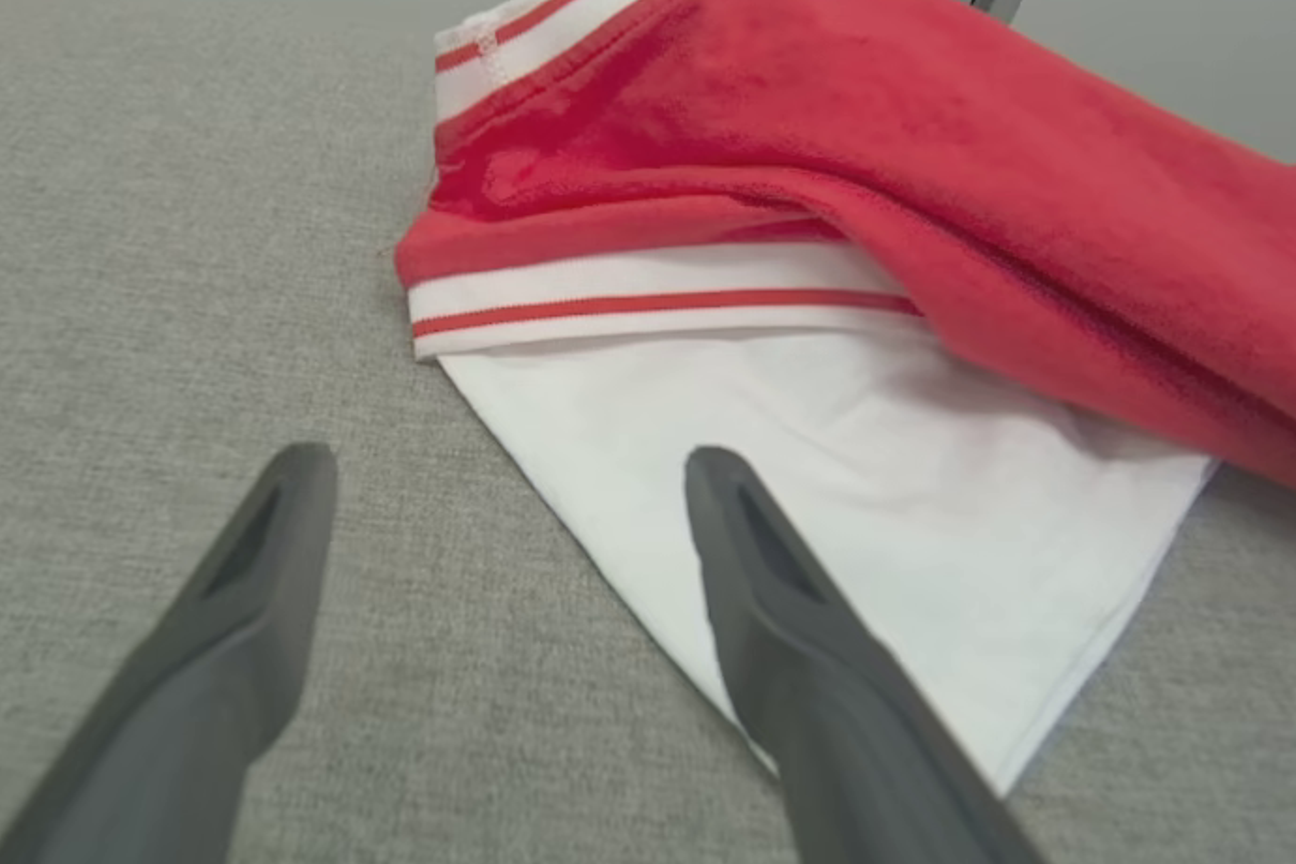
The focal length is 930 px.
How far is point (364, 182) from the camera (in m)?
0.256
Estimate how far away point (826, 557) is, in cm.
17.0
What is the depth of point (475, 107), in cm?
21.7
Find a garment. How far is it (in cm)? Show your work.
Position in the image: (985, 505)
Endpoints: (446, 274), (1096, 664)
Apparent size = √((1096 − 446)² + (664 − 274)²) = 758 px
True size ≈ 14.6 cm
Depth = focal length × true size ÷ apparent size = 930 × 14.6 ÷ 758 = 17.9 cm
